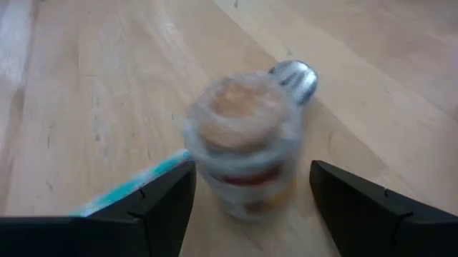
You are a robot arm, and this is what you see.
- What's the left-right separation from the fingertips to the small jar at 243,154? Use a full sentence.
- To line the gripper up with the small jar at 243,154, it needs to move 6 mm to the left.
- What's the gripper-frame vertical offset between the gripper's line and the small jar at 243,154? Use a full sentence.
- Viewed through the wrist-mounted camera, the small jar at 243,154 is displaced vertically from the gripper's boresight by 19 mm up.
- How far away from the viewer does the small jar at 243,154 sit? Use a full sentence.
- From where the picture was taken, the small jar at 243,154 is about 81 mm away.
